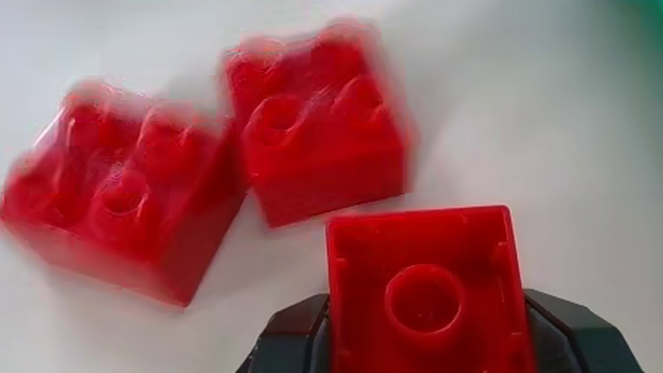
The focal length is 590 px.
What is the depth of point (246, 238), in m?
0.121
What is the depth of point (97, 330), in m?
0.114
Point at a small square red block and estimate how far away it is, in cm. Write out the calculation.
Location: (318, 123)
Opposite edges: (238, 138), (394, 108)
Apparent size = sqrt((394 - 238)^2 + (138 - 108)^2) = 159 px
Actual size: about 2.9 cm
Distance = focal length * actual size / apparent size = 590 * 2.9 / 159 = 10.8 cm
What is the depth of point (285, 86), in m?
0.115
